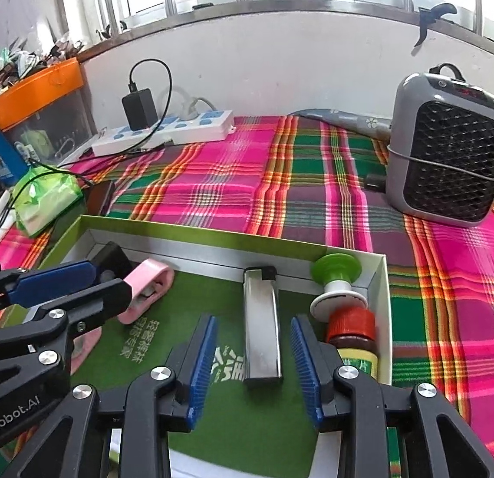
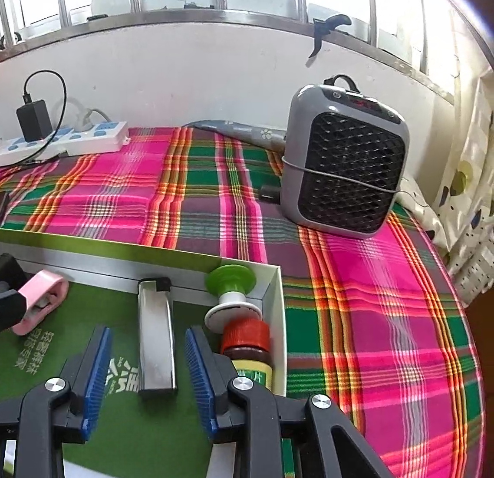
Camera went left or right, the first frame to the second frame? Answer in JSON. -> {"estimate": "right"}
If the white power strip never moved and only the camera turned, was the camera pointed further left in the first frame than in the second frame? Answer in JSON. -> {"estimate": "yes"}
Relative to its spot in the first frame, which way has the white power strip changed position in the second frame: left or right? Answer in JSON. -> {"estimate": "left"}
